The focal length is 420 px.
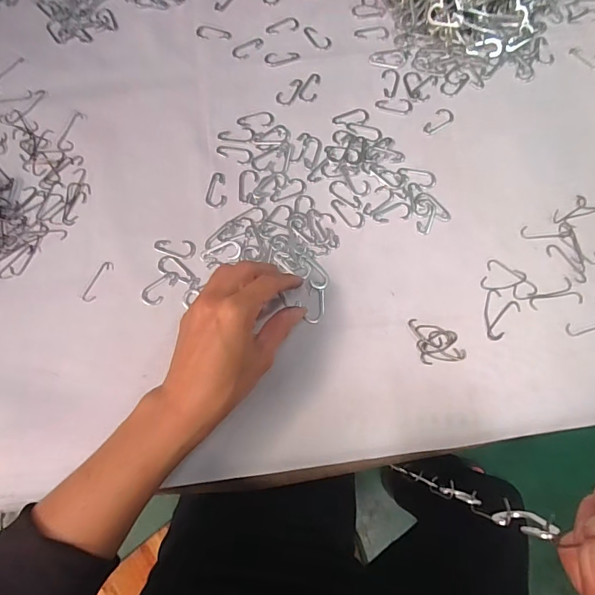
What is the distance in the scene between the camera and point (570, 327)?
13.88 inches

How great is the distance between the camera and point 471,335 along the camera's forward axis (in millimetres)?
351

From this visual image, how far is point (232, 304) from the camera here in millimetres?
274

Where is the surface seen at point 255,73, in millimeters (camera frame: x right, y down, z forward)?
(-44, -234, 435)

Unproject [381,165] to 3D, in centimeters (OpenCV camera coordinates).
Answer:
(8.1, -12.7, 40.0)

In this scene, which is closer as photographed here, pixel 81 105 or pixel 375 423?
pixel 375 423

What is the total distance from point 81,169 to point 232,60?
0.192m

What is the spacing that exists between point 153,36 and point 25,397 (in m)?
0.386

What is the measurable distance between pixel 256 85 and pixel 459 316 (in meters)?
0.307

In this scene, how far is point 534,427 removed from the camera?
1.082ft

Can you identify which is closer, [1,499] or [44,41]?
[1,499]

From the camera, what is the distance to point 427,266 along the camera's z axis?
37.4cm

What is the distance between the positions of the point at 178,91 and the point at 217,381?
0.319m

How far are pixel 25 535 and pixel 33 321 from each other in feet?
0.615

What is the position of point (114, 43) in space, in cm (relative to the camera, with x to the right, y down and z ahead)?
(-19.7, -27.3, 44.6)

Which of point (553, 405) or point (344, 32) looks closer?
point (553, 405)

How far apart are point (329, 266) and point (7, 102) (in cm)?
37.1

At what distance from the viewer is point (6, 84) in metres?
0.432

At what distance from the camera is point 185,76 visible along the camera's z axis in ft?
1.418

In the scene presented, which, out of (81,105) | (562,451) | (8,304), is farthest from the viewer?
(562,451)

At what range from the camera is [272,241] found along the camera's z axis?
1.234 feet

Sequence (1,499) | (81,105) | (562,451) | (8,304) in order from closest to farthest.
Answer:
(1,499) → (8,304) → (81,105) → (562,451)

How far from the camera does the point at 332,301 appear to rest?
14.23 inches
